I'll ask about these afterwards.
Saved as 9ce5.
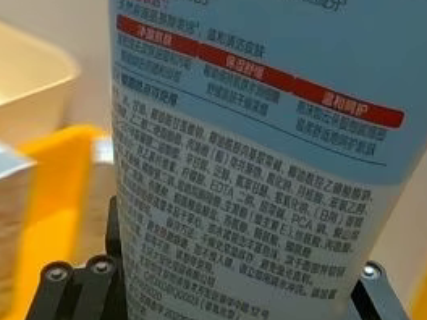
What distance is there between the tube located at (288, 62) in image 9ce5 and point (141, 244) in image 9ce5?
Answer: 4.9cm.
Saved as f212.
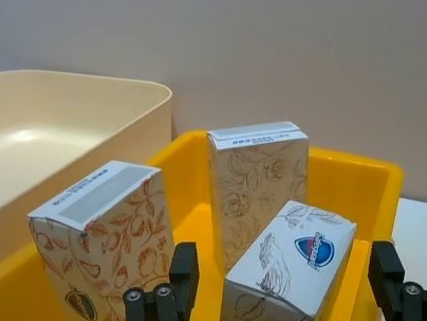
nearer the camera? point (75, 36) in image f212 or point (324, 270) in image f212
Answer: Point (324, 270) in image f212.
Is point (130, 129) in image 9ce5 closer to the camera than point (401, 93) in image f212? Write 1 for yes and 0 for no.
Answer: 1
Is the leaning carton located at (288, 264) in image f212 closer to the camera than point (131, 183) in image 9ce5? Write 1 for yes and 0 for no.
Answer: 0
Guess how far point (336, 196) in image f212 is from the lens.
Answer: 31.2cm.
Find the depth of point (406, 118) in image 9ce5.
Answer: 9.8cm.
